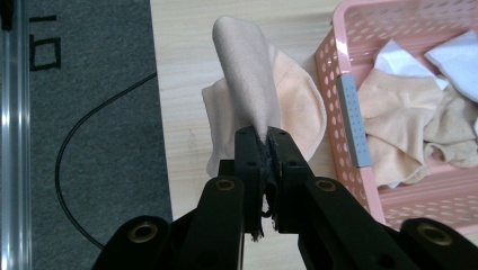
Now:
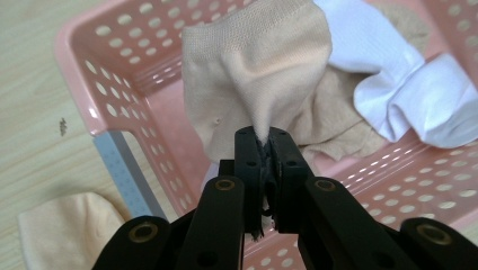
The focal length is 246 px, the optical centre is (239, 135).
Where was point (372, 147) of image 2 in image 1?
[471, 162]
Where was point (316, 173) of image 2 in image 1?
[426, 166]
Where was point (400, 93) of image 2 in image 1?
out of view
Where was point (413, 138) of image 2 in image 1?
out of view
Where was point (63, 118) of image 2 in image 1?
hidden
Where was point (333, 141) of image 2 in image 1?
[449, 146]
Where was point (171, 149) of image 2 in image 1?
[327, 112]
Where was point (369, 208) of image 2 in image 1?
[466, 201]
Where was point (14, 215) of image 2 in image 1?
[196, 117]
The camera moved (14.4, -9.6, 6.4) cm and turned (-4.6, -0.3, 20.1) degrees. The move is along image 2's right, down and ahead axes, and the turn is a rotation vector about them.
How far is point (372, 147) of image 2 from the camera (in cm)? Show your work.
In image 1: (471, 162)
Lens distortion: small
Corrected for the turn = (471, 162) rotated by (4.6, 0.3, -20.1) degrees = (467, 60)
Disparity in x = 467 - 372 = 95 px
Pixels from centre = 467 - 239 = 228 px
Depth = (focal length * move right - pixels from centre * move ahead) / disparity = (246 * 14.4 - 228 * 6.4) / 95 = (3542.4 - 1459.2) / 95 = 2083.2 / 95 = 21.9 cm
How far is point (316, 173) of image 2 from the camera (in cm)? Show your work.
In image 1: (426, 166)
Lens distortion: small
Corrected for the turn = (426, 166) rotated by (4.6, 0.3, -20.1) degrees = (425, 80)
Disparity in x = 425 - 316 = 109 px
Pixels from centre = 425 - 239 = 186 px
Depth = (focal length * move right - pixels from centre * move ahead) / disparity = (246 * 14.4 - 186 * 6.4) / 109 = (3542.4 - 1190.4) / 109 = 2352 / 109 = 21.6 cm
